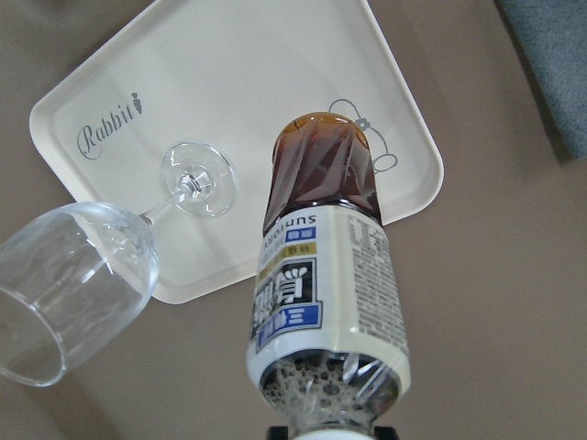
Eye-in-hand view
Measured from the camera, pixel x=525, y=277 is 32.7 cm away.
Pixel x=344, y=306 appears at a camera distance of 14.8 cm.
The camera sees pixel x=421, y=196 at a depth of 31.5 cm.
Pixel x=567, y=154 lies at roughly 28.1 cm from the camera.
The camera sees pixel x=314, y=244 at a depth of 17.0 cm.
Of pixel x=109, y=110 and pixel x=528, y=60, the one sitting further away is pixel x=109, y=110.
